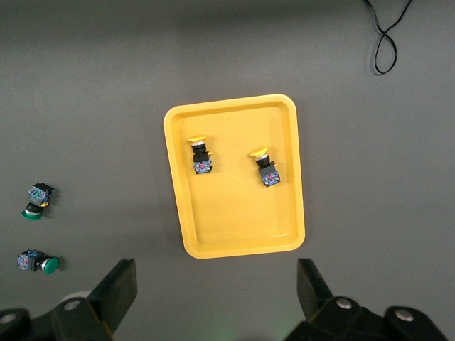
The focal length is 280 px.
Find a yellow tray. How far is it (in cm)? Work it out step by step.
Pixel: (232, 216)
Edge pixels: (228, 100), (245, 254)
Size in pixels = sqrt((245 - 228)^2 + (254 - 100)^2) = 155 px
Real size: about 33.3 cm
Distance = focal length * real size / size in pixels = 280 * 33.3 / 155 = 60.2 cm
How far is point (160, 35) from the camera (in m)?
0.545
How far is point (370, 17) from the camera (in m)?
0.522
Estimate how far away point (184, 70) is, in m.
0.557
